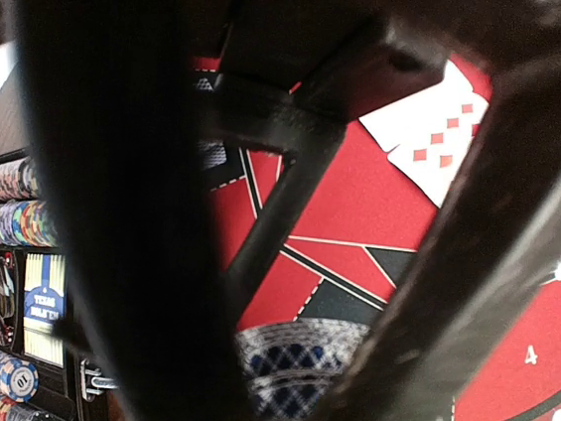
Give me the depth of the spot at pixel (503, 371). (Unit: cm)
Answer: 16.2
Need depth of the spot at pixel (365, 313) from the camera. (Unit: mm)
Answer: 191
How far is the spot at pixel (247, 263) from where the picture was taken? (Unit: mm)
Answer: 100
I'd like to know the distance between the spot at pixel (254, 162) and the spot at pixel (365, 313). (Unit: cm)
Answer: 12.4
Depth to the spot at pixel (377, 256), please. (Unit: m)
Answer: 0.197
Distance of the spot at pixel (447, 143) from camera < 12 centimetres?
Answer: no
